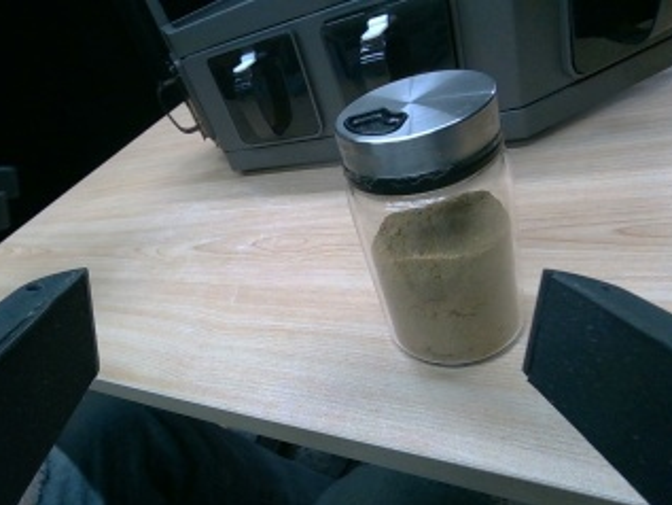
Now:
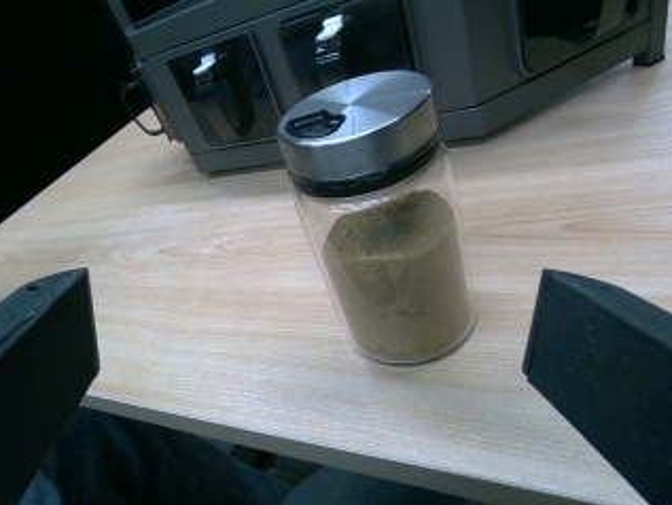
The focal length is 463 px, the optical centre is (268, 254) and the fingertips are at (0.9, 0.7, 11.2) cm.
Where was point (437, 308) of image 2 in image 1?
[489, 309]
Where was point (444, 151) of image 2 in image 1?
[503, 152]
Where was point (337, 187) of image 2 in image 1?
[397, 184]
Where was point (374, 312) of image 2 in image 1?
[424, 312]
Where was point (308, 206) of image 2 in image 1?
[362, 204]
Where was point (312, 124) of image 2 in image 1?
[370, 121]
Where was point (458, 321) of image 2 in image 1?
[509, 323]
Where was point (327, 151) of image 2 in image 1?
[388, 149]
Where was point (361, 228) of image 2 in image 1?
[411, 227]
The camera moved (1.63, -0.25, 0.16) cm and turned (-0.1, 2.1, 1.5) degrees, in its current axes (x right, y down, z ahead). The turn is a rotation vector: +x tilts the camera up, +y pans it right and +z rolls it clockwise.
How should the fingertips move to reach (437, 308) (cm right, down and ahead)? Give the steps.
In image 1: (489, 309)
Lens distortion: small
With the camera's turn undone = (489, 309) rotated by (0.1, -2.1, -1.5) degrees = (470, 302)
Parallax in x = 470 - 437 = 33 px
Pixels from centre = 470 - 268 = 202 px
Depth = (focal length · move right - pixels from centre · move ahead) / parallax = (463 · 1.63 - 202 · 0.16) / 33 = (754.69 - 32.32) / 33 = 722.37 / 33 = 21.9 cm
Right of the camera = (x - centre x) · depth / focal length = (437 - 268) · 21.9 / 463 = 8.0 cm
Down from the camera = (y - centre y) · depth / focal length = (308 - 254) · 21.9 / 463 = 2.6 cm
Offset = (right, down, depth) - fingertips = (8.0, 2.6, 21.9) - (0.9, 0.7, 11.2) = (7.1, 1.9, 10.7) cm
If I closed now, would that point be between the fingertips? no
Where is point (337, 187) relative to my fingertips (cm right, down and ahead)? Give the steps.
In image 1: (397, 184)
Lens distortion: small
With the camera's turn undone = (397, 184) rotated by (0.1, -2.1, -1.5) degrees = (377, 181)
Parallax in x = 377 - 337 = 40 px
Pixels from centre = 377 - 268 = 109 px
Depth = (focal length · move right - pixels from centre · move ahead) / parallax = (463 · 1.63 - 109 · 0.16) / 40 = (754.69 - 17.44) / 40 = 737.25 / 40 = 18.4 cm
Right of the camera = (x - centre x) · depth / focal length = (337 - 268) · 18.4 / 463 = 2.7 cm
Down from the camera = (y - centre y) · depth / focal length = (187 - 254) · 18.4 / 463 = -2.7 cm
Offset = (right, down, depth) - fingertips = (2.7, -2.7, 18.4) - (0.9, 0.7, 11.2) = (1.8, -3.4, 7.2) cm
If I closed now, would that point be between the fingertips? no
